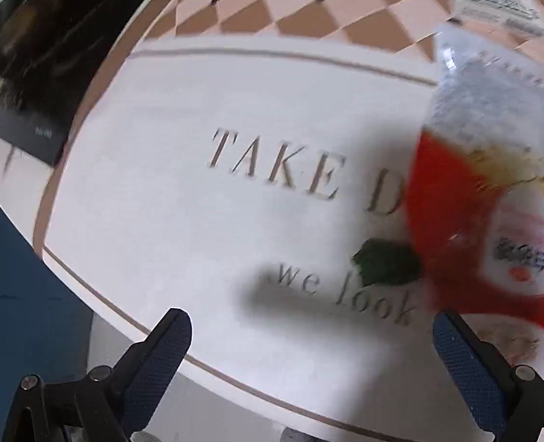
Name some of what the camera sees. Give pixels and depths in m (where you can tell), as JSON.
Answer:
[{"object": "white printed table mat", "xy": [213, 235], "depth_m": 0.179}, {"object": "blue cabinet", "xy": [11, 307]}, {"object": "small dark green scrap", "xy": [388, 266], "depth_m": 0.142}]

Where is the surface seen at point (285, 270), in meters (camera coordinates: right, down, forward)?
(0.007, 0.027, 0.161)

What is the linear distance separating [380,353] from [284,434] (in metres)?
0.923

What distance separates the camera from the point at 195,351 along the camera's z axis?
0.167 m

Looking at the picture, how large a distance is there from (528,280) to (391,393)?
10.3 cm

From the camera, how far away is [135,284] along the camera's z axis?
0.190 meters

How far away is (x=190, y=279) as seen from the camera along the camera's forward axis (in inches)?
6.99

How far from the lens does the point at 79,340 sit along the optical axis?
42.37 inches

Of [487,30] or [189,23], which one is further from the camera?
[189,23]

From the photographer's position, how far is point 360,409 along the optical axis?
0.434 ft

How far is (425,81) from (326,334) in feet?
0.562

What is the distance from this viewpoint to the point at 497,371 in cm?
5.7

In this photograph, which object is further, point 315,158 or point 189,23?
point 189,23

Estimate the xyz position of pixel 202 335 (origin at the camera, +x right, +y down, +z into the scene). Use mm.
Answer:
(-44, 70, 168)

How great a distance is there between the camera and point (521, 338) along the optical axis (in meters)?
0.110

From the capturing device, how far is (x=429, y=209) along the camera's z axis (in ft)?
0.468

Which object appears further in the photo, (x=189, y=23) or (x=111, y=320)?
(x=189, y=23)

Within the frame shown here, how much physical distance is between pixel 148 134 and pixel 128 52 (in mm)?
145
